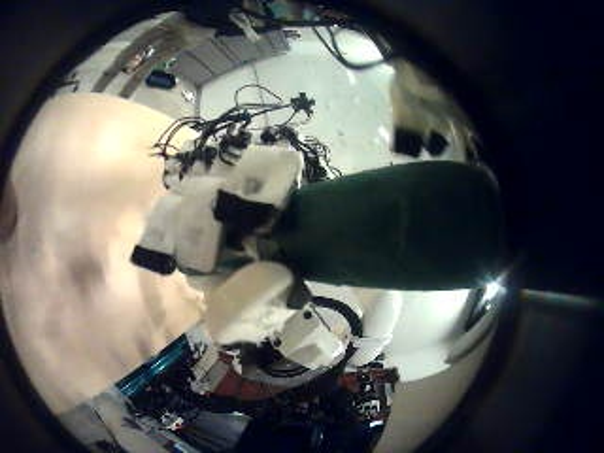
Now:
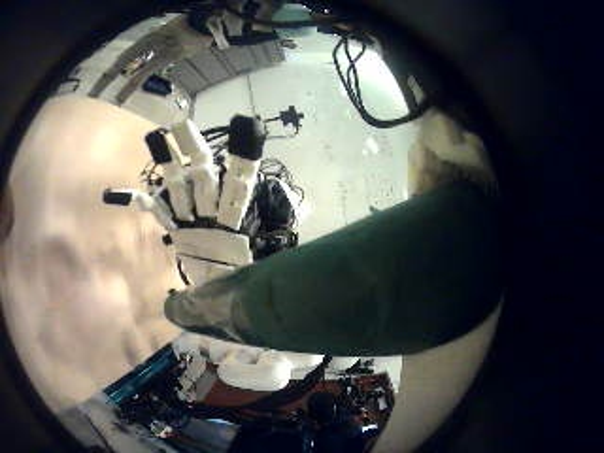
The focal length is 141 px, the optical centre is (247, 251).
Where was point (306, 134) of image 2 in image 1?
[319, 121]
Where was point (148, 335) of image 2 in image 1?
[162, 327]
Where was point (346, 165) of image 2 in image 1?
[360, 151]
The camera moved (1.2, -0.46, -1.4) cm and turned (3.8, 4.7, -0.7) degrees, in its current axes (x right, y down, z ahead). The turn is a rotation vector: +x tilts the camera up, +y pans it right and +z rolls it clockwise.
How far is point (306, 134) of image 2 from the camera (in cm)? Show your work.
Match in image 1: (319, 121)
Lens distortion: too large to triangulate
Depth by eye ≈ 80.1 cm
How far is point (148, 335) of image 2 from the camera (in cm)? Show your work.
Match in image 1: (162, 327)
Lens distortion: too large to triangulate
Depth by eye ≈ 28.0 cm
